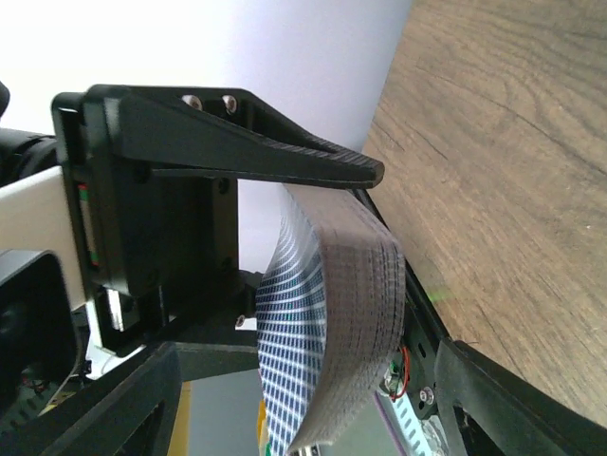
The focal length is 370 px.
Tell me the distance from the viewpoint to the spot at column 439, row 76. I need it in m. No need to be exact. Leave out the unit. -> 0.38
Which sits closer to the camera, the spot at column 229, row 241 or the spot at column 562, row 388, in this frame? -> spot at column 229, row 241
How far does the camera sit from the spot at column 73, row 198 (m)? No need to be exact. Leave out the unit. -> 0.12
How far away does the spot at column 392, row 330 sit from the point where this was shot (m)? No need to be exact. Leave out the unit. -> 0.08
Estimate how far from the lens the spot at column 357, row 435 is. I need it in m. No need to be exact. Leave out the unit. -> 0.50
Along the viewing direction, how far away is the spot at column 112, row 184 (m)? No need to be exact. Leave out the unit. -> 0.11
